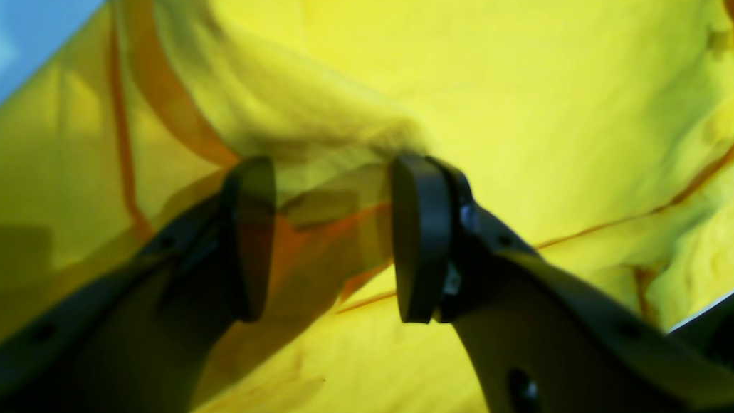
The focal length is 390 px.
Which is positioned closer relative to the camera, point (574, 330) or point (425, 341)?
point (574, 330)

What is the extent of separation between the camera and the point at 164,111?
11.5cm

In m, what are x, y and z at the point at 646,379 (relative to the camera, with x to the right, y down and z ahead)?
(0.036, 0.022, 0.052)

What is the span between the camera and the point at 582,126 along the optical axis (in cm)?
23.3

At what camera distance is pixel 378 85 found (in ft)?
0.524

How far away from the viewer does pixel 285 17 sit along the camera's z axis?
0.123m

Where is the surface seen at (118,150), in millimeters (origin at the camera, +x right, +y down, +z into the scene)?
(-78, -18, 116)

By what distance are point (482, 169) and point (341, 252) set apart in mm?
88

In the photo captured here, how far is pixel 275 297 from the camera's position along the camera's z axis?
146mm

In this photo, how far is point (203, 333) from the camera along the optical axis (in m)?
0.090

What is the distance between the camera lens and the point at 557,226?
23.2cm

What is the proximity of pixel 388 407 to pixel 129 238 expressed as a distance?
0.437ft

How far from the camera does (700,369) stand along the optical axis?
0.055 m

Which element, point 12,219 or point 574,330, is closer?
point 574,330

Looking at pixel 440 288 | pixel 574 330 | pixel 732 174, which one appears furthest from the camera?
pixel 732 174

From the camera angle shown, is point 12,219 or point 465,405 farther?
point 465,405

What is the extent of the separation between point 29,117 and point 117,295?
0.253 feet

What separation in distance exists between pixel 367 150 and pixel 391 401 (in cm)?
11.9

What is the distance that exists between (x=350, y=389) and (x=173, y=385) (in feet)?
0.341

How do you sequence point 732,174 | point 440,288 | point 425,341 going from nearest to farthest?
point 440,288, point 425,341, point 732,174

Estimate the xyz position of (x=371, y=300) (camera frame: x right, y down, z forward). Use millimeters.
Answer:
(2, 41, 170)

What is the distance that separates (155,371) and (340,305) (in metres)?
0.095

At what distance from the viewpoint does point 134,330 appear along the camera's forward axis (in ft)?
0.211
